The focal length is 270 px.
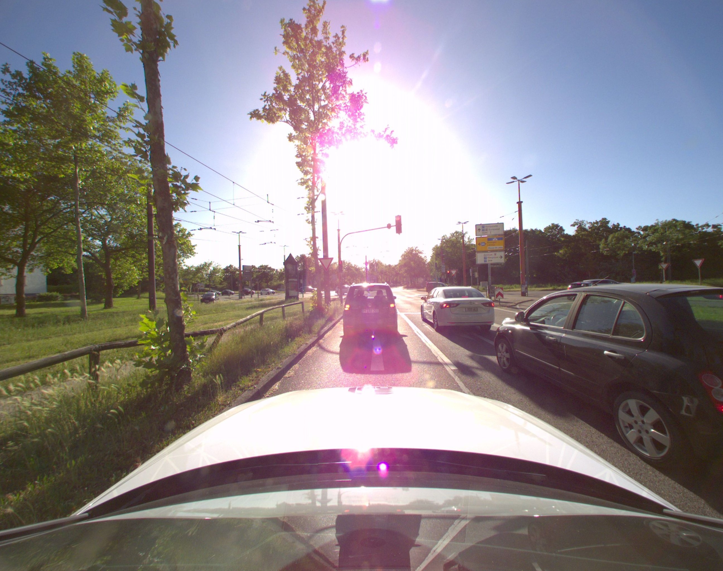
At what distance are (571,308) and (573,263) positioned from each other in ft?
242

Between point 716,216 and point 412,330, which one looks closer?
point 412,330

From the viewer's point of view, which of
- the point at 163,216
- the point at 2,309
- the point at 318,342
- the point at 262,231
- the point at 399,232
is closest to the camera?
the point at 163,216

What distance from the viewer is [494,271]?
2810 inches

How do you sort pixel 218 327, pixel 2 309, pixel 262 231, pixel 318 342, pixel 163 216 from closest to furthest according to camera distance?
pixel 163 216 < pixel 218 327 < pixel 318 342 < pixel 262 231 < pixel 2 309

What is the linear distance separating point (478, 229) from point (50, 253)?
42.4 m

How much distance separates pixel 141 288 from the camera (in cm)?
5487

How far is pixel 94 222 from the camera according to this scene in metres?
23.6

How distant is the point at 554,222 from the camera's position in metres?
67.3

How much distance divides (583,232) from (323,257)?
2767 inches

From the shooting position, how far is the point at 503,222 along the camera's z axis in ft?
71.7

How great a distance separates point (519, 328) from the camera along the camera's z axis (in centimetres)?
427

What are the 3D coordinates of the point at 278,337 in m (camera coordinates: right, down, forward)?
(-2.29, 1.38, 7.07)

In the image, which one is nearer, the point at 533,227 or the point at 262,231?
the point at 262,231

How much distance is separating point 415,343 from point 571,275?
228 feet

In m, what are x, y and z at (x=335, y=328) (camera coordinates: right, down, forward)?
(-1.11, 1.60, 9.78)

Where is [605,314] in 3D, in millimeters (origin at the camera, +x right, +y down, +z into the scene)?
(2781, 348, 3154)

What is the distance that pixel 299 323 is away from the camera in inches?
366

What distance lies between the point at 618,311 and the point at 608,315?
18 cm

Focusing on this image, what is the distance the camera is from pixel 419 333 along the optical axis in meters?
8.50

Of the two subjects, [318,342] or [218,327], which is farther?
[318,342]

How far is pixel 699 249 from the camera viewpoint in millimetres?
48716

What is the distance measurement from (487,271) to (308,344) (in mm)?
69269
